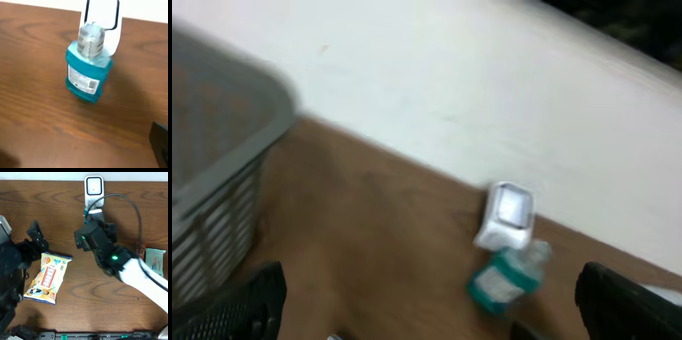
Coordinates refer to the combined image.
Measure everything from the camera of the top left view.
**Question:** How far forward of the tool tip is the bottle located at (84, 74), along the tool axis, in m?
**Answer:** 0.134 meters

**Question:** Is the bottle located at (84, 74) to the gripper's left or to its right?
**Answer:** right

